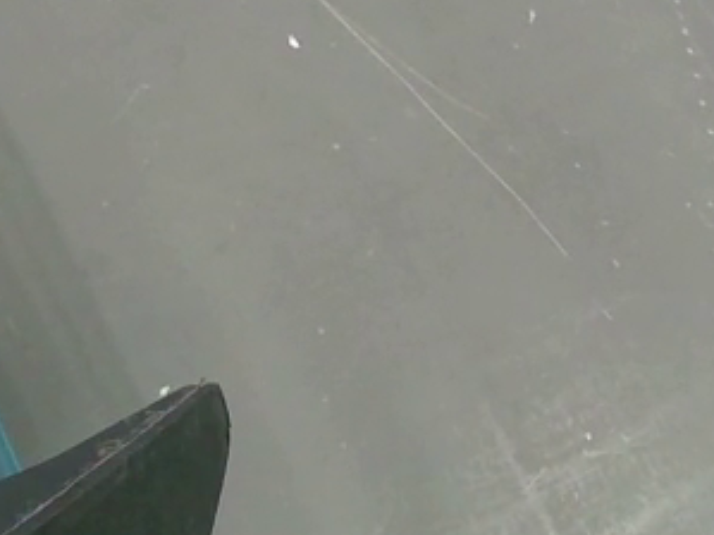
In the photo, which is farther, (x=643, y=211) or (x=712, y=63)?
(x=712, y=63)

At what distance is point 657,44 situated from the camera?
0.44m

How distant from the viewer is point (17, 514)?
0.10 meters

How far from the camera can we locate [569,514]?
366mm

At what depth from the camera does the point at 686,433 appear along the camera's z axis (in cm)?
38.3

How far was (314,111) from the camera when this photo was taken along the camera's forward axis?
408 millimetres

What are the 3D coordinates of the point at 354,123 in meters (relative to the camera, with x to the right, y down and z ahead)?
(0.000, -0.062, 0.408)

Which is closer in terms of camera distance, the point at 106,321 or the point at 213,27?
the point at 106,321

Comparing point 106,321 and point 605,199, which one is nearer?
point 106,321

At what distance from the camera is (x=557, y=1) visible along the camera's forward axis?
1.452 feet

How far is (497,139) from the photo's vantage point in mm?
415

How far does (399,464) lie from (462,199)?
11.7cm

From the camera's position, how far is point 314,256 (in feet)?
1.27

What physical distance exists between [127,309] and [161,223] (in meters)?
0.04

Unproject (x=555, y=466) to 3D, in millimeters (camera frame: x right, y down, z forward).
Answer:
(81, 81, 372)

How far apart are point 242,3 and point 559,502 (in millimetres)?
253

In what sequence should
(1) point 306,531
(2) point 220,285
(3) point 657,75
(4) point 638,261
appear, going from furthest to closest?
(3) point 657,75 → (4) point 638,261 → (2) point 220,285 → (1) point 306,531

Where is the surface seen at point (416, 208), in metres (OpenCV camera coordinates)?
(0.026, -0.025, 0.400)

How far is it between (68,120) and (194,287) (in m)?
0.09

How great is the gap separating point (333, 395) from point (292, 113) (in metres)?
0.12

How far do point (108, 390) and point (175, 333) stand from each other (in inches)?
1.27

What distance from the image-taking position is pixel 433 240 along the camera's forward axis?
0.40m

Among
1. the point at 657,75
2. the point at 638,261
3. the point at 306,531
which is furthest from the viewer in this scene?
the point at 657,75
